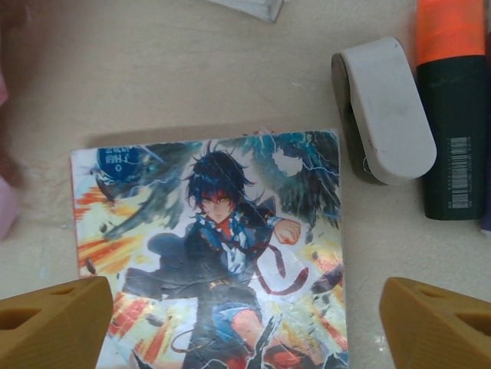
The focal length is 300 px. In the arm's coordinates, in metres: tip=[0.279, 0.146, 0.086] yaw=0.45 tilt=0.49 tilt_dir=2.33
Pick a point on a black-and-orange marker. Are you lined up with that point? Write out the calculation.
Black-and-orange marker: pixel (453, 115)
Going straight down, the gripper lands at: (268, 256)
Offset right in the image ≈ 0.085 m
Offset up in the image ≈ 0.066 m
Image right, in the arm's axes = (cos(yaw), sin(yaw)) = (cos(0.45), sin(0.45)) = (0.900, 0.435)
Image up, in the arm's axes = (-sin(yaw), cos(yaw)) = (-0.435, 0.900)
Move = offset right × image right + offset up × image up = 0.085 × (0.900, 0.435) + 0.066 × (-0.435, 0.900) = (0.048, 0.096) m
Target = tip + move = (0.279, 0.146) + (0.048, 0.096) = (0.327, 0.242) m
Length of the move = √(0.048² + 0.096²) = 0.107 m
Lined up (within 0.02 m)? 0.107 ≥ 0.02, so no
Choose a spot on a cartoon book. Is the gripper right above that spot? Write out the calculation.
Cartoon book: pixel (215, 254)
Going straight down, the gripper lands at: (268, 256)
Offset right in the image ≈ -0.027 m
Offset up in the image ≈ 0.001 m
Image right, in the arm's axes = (cos(yaw), sin(yaw)) = (cos(0.45), sin(0.45)) = (0.900, 0.435)
Image up, in the arm's axes = (-sin(yaw), cos(yaw)) = (-0.435, 0.900)
Move = offset right × image right + offset up × image up = -0.027 × (0.900, 0.435) + 0.001 × (-0.435, 0.900) = (-0.025, -0.011) m
Target = tip + move = (0.279, 0.146) + (-0.025, -0.011) = (0.254, 0.135) m
Length of the move = √((-0.025)² + (-0.011)²) = 0.027 m
Lined up (within 0.02 m)? 0.027 ≥ 0.02, so no
